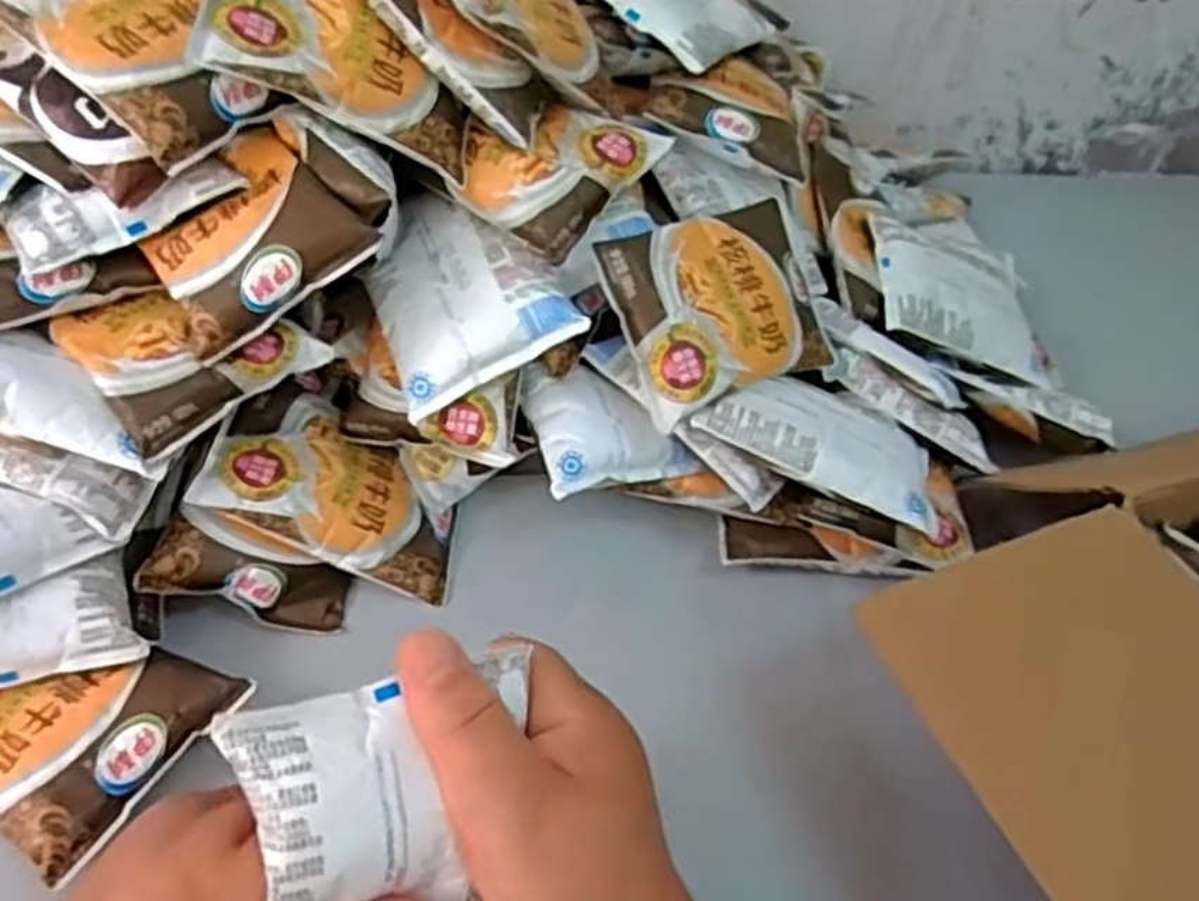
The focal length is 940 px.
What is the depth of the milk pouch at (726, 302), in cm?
49.0
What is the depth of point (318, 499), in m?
0.458
